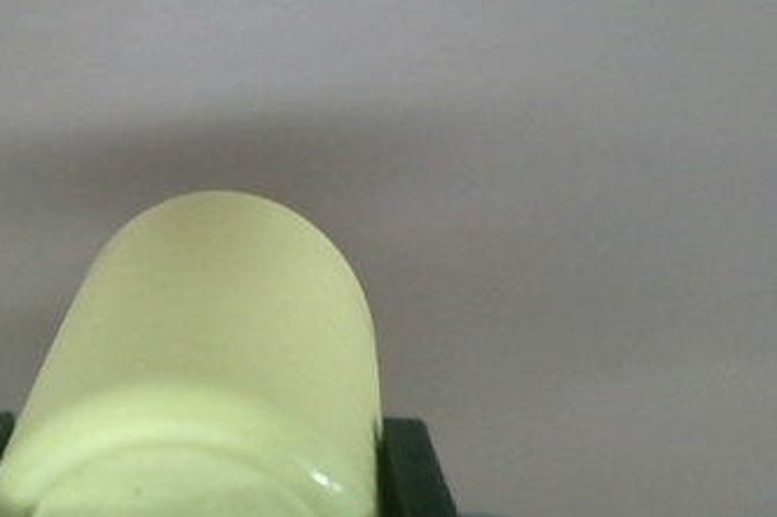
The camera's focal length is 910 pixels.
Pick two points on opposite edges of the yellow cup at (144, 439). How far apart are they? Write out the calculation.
Real size: about 5.2 cm
Opposite edges: (12, 439), (375, 439)
Apparent size = 375 - 12 = 363 px
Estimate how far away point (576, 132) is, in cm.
32.1
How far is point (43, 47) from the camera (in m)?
0.316
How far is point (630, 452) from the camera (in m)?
0.333
